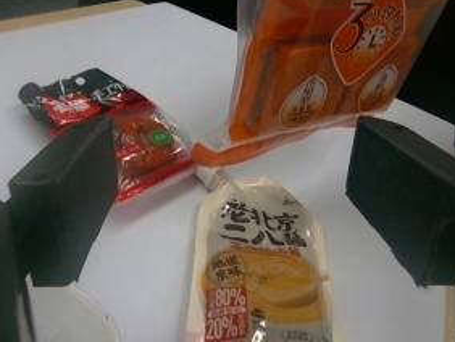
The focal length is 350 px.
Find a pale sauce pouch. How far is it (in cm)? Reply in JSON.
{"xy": [260, 287], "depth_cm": 19.9}
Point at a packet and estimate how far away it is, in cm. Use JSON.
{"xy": [89, 95], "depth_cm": 32.0}
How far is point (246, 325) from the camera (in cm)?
18.0
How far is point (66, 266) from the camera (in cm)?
7.5
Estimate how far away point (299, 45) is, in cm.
20.2
